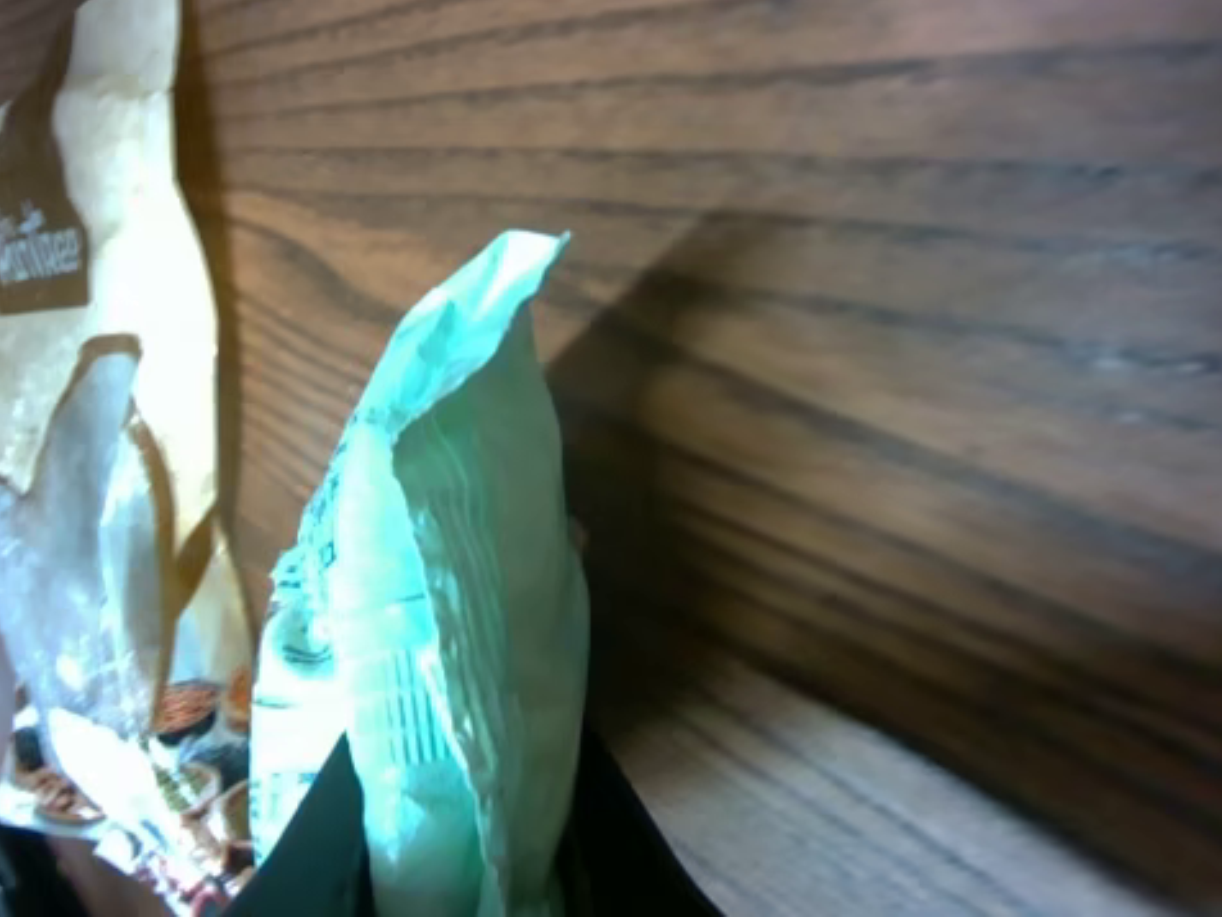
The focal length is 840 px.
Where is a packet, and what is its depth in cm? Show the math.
Pixel: (83, 286)
Endpoints: (53, 45), (140, 842)
Span in the image = sqrt((140 - 53)^2 + (842 - 45)^2) = 802 px
Real span: about 19.6 cm
Distance = focal length * real span / span in the image = 840 * 19.6 / 802 = 20.5 cm
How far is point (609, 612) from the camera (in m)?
0.116
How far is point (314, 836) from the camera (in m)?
0.066
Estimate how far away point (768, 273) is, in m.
0.089
